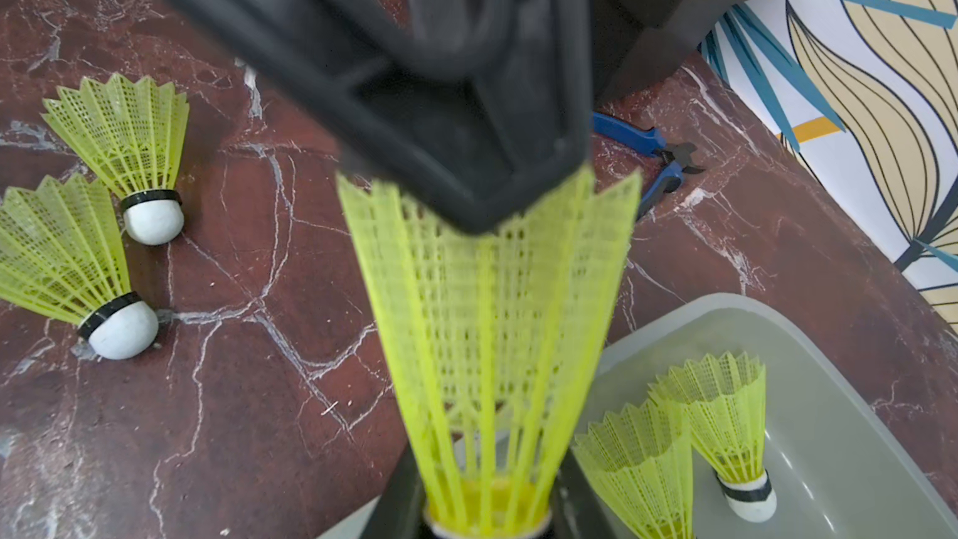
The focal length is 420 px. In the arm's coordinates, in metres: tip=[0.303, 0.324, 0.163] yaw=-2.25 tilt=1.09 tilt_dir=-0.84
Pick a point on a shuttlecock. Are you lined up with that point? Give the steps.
Shuttlecock: at (39, 252)
Where the gripper would land if lowered vertically: (486, 451)
Offset right in the image ≈ -0.170 m
Offset up in the image ≈ 0.076 m
Image right, in the arm's axes = (cos(yaw), sin(yaw)) = (cos(-2.25), sin(-2.25)) = (-0.628, -0.778)
Image up, in the arm's axes = (-sin(yaw), cos(yaw)) = (0.778, -0.628)
Move = offset right * image right + offset up * image up = -0.170 * (-0.628, -0.778) + 0.076 * (0.778, -0.628) = (0.166, 0.085) m
New position = tip + move = (0.303, 0.324) + (0.166, 0.085) = (0.469, 0.409) m
Distance to move = sqrt(0.166^2 + 0.085^2) = 0.186 m
Lined up (within 0.02 m)? 0.186 >= 0.02, so no
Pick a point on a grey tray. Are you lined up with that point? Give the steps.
Grey tray: at (859, 503)
Where the gripper would land if lowered vertically: (486, 451)
Offset right in the image ≈ 0.261 m
Offset up in the image ≈ -0.003 m
Image right, in the arm's axes = (cos(yaw), sin(yaw)) = (cos(-2.25), sin(-2.25)) = (-0.628, -0.778)
Image up, in the arm's axes = (-sin(yaw), cos(yaw)) = (0.778, -0.628)
Move = offset right * image right + offset up * image up = 0.261 * (-0.628, -0.778) + (-0.003) * (0.778, -0.628) = (-0.166, -0.201) m
New position = tip + move = (0.303, 0.324) + (-0.166, -0.201) = (0.137, 0.123) m
Distance to move = sqrt((-0.166)^2 + (-0.201)^2) = 0.261 m
Lined up (within 0.02 m)? 0.261 >= 0.02, so no
